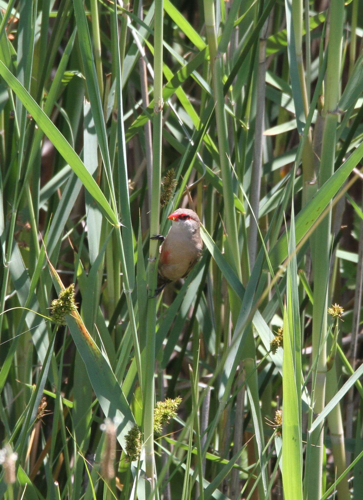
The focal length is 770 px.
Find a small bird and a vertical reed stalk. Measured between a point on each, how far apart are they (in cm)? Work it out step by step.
Small bird: pixel (179, 247), depth ≈ 61.1 cm
Vertical reed stalk: pixel (258, 148), depth ≈ 57.4 cm
Offset across the image ≈ 9.5 cm
Depth offset = 61.1 − 57.4 = 3.7 cm
Total distance = √(offset across the image² + depth offset²) = √(9.5² + 3.7²) = 10.2 cm
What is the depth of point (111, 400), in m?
0.45
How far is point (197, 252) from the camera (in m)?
0.62
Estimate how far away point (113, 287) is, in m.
0.59
